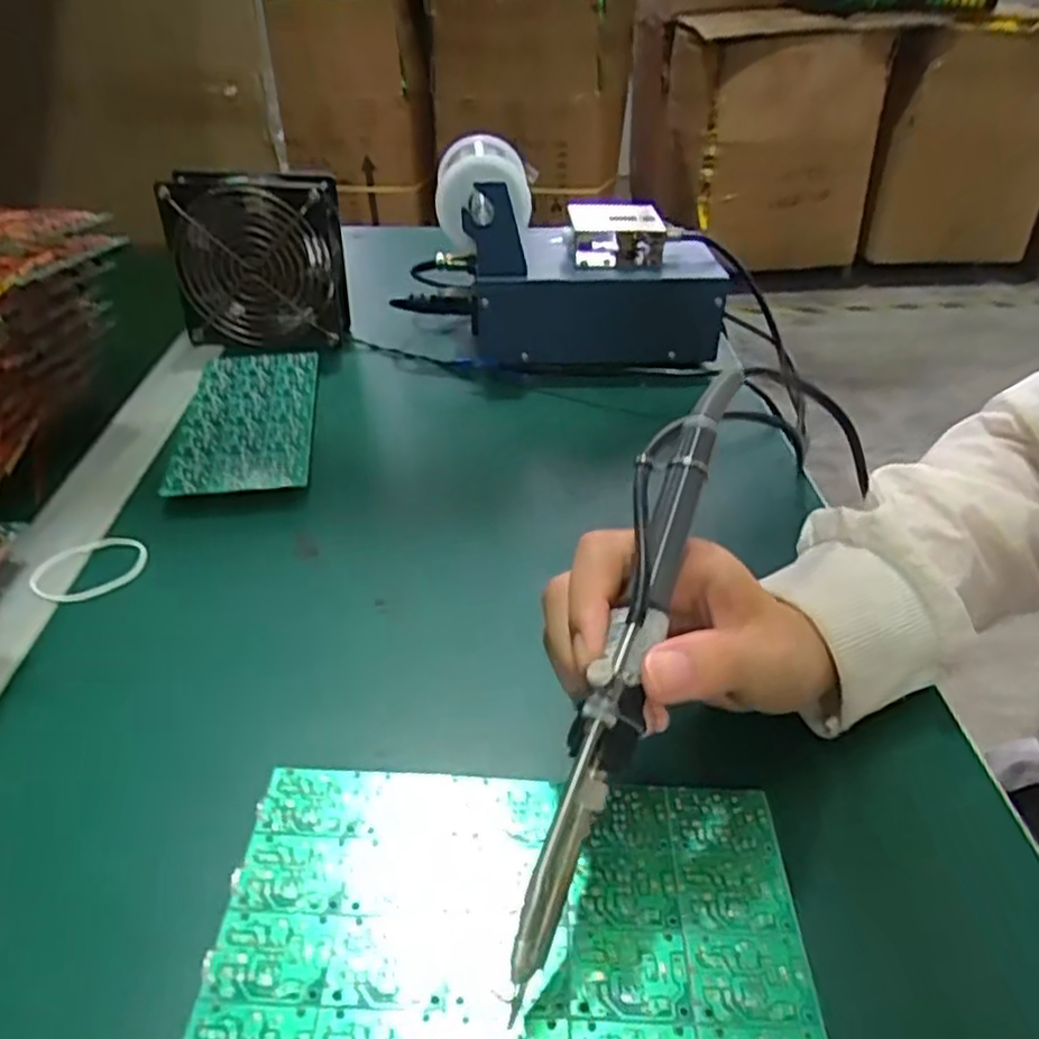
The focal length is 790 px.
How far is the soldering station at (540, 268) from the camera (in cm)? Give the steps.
Opposite edges: (436, 208), (715, 360)
Physical size ≈ 23.6 cm
Apparent size = √((715 − 436)² + (360 − 208)²) = 318 px
Depth = focal length × physical size ÷ apparent size = 790 × 23.6 ÷ 318 = 58.6 cm
